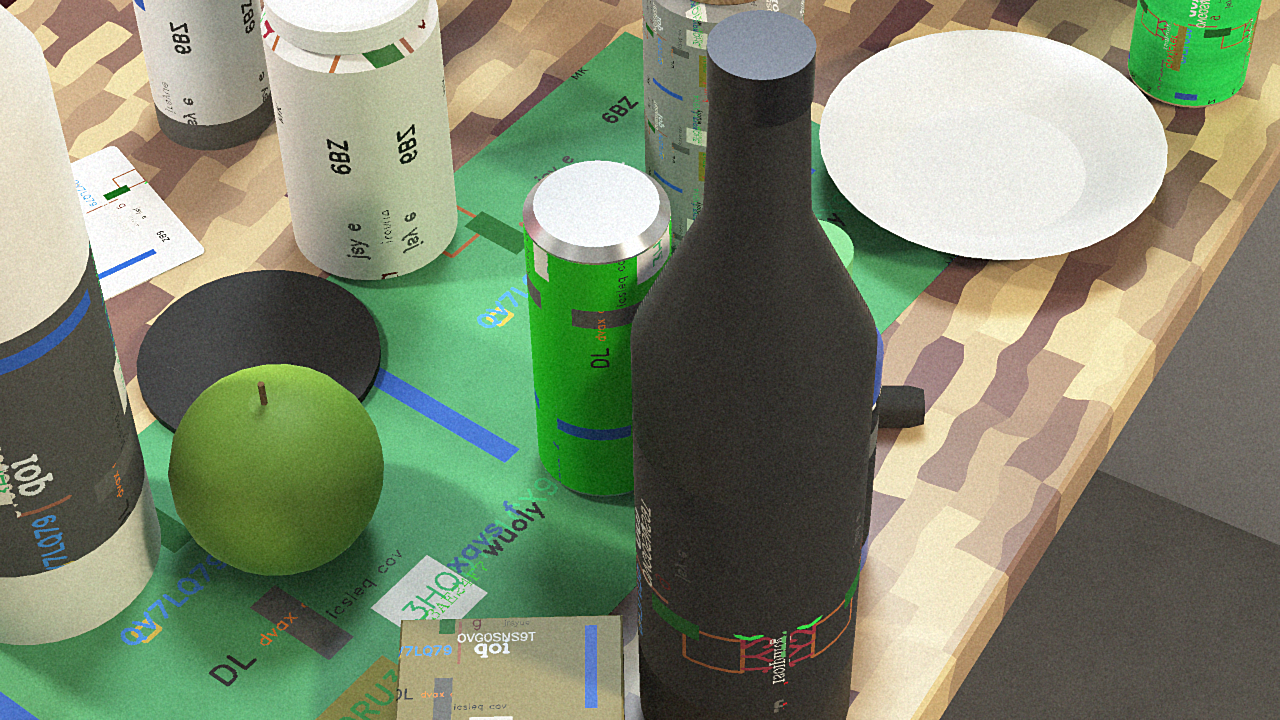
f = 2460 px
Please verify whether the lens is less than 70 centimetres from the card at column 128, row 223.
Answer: no
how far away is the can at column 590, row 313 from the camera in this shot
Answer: 87.7 centimetres
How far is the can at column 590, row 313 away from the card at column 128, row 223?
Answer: 28.1 centimetres
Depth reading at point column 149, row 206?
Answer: 107.3 centimetres
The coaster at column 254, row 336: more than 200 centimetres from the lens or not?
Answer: no
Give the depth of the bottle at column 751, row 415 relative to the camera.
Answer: 72.8 centimetres
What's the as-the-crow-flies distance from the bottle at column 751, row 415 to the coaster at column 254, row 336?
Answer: 34.4 centimetres
